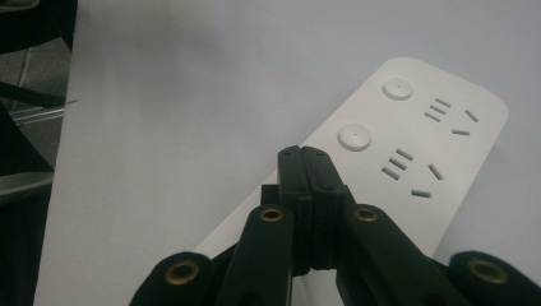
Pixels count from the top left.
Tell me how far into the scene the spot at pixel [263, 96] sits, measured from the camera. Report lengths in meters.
The spot at pixel [263, 96] sits about 0.195 m away.

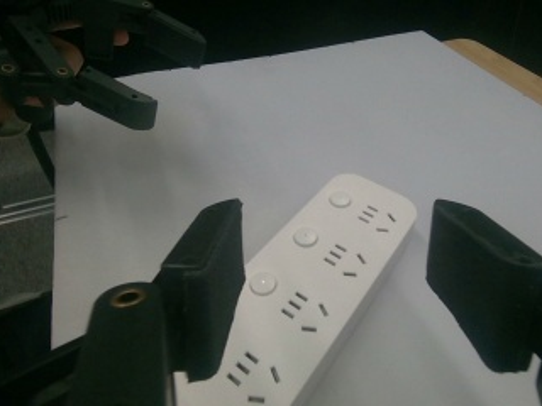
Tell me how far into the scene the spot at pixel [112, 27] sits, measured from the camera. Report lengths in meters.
The spot at pixel [112, 27] sits about 0.254 m away.

